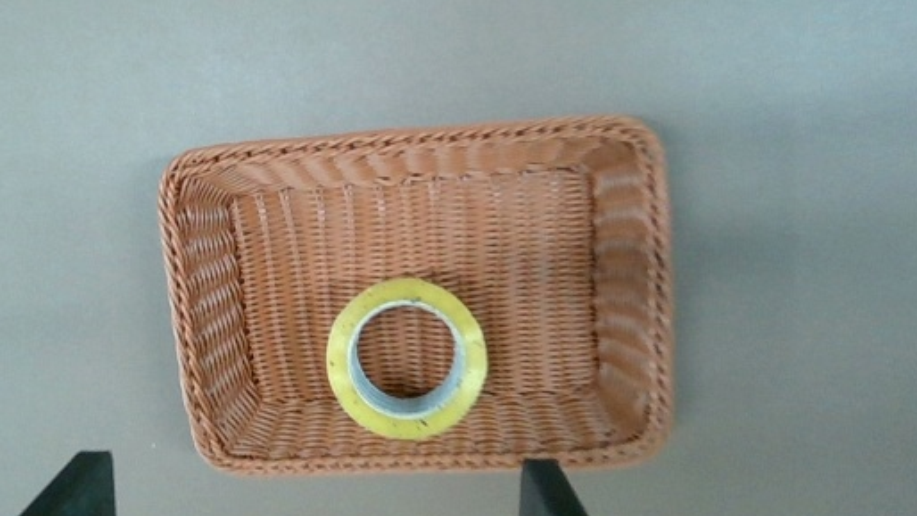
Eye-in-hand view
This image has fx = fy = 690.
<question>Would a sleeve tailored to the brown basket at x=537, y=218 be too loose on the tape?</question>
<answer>Yes</answer>
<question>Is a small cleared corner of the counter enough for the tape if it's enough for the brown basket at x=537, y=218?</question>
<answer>Yes</answer>
